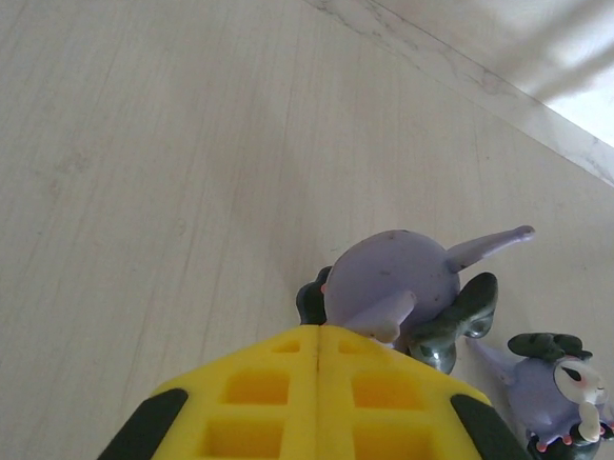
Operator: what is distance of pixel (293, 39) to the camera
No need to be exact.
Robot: 17 cm
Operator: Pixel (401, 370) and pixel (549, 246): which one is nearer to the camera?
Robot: pixel (401, 370)
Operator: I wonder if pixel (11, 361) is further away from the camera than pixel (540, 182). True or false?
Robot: false
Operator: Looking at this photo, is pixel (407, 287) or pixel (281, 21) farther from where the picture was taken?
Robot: pixel (281, 21)
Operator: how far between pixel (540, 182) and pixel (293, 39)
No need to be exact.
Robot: 17 cm
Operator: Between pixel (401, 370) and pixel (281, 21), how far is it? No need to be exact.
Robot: 16 cm
